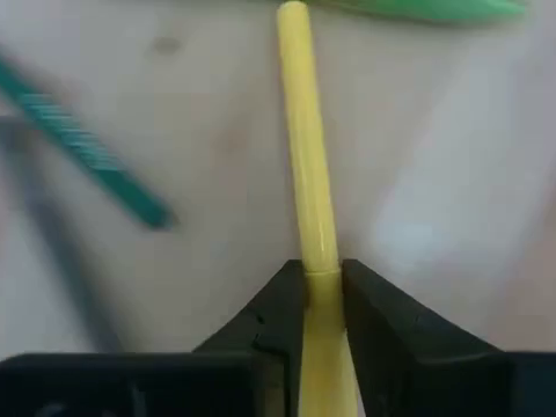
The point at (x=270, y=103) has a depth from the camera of 10.4 centimetres.
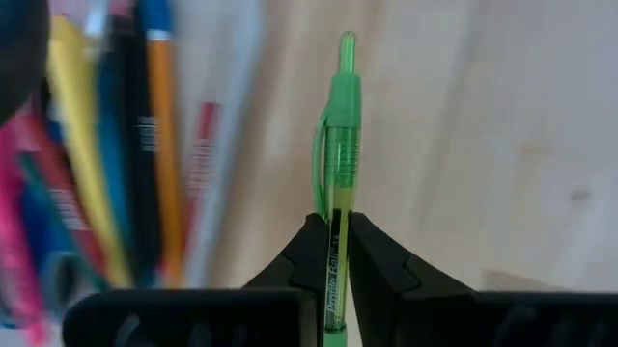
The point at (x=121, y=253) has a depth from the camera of 16.2 centimetres.
